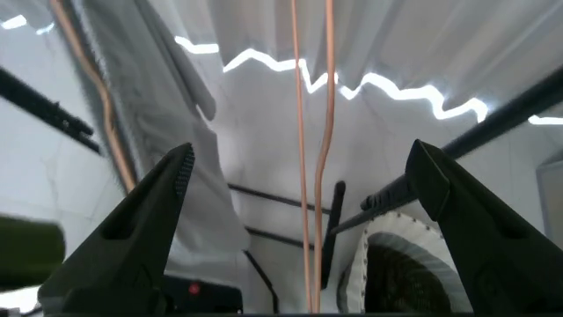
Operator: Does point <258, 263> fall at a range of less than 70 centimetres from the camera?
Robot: nope
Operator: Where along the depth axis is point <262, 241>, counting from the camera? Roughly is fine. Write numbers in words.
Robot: one hundred nine centimetres
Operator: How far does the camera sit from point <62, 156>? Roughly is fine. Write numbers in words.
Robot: one hundred eighteen centimetres
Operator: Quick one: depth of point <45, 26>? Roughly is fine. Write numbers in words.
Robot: one hundred thirty-five centimetres
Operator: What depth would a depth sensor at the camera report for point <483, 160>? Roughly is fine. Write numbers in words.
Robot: one hundred twenty centimetres
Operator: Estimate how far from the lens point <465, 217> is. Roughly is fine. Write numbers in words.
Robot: eleven centimetres
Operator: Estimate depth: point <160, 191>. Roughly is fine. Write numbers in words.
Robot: eleven centimetres
